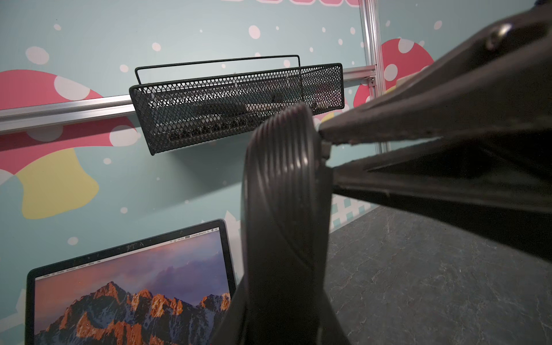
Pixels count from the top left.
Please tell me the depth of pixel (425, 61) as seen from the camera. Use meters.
Around 0.537 m.
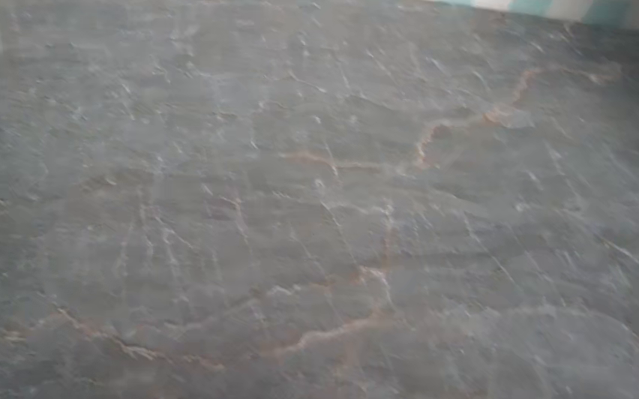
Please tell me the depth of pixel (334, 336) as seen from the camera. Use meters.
Around 0.206 m.
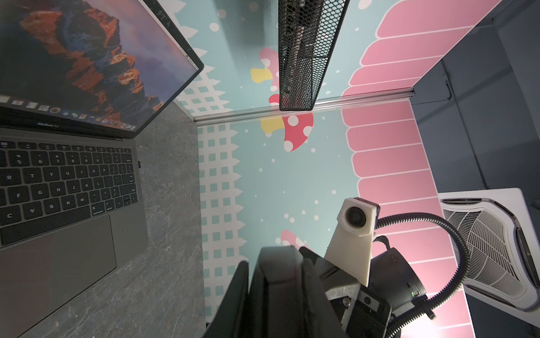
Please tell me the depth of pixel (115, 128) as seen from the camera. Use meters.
Around 0.331 m.
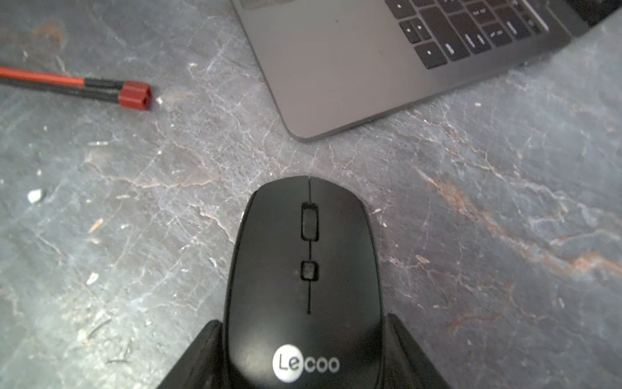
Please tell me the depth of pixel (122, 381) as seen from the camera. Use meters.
Around 0.091 m.
